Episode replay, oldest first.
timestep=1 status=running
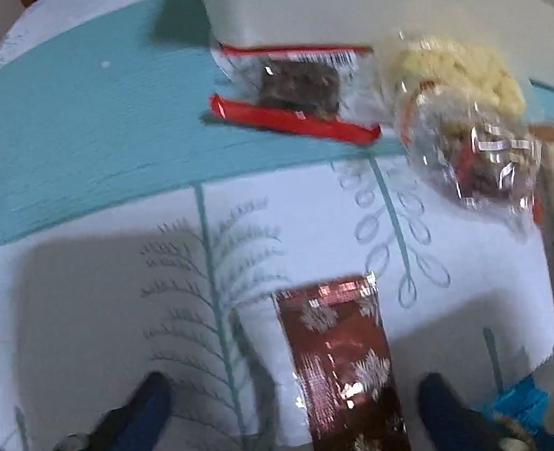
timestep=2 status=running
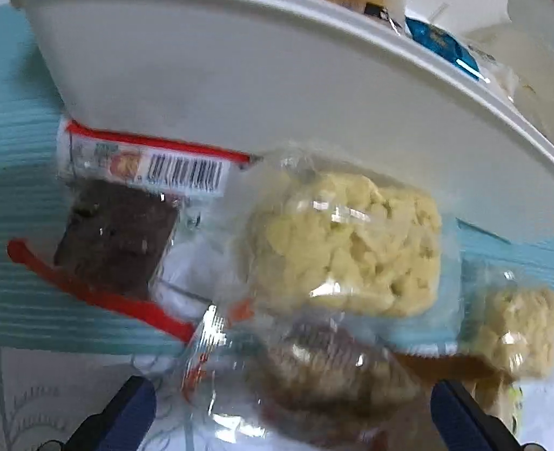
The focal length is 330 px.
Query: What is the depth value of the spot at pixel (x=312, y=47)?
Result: I'd say 8.1 centimeters.
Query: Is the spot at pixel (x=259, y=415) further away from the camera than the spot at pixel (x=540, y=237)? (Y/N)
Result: N
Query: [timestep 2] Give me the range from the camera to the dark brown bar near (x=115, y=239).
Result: That's 10.8 centimeters.
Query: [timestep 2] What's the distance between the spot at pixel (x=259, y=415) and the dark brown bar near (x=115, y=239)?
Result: My estimate is 8.6 centimeters.
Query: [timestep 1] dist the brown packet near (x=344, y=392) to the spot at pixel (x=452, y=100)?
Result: Close to 13.7 centimeters.
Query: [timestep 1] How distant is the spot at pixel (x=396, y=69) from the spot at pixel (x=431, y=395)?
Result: About 16.8 centimeters.
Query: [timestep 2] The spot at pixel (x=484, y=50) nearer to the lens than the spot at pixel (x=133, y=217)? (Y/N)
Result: N
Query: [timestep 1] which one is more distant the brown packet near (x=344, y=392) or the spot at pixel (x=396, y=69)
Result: The spot at pixel (x=396, y=69), by depth.
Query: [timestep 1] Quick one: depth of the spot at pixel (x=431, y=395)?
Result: 9.1 centimeters or so.
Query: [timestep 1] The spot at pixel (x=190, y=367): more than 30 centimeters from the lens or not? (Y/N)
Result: N
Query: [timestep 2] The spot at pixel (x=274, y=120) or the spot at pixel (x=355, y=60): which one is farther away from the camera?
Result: It would be the spot at pixel (x=274, y=120).
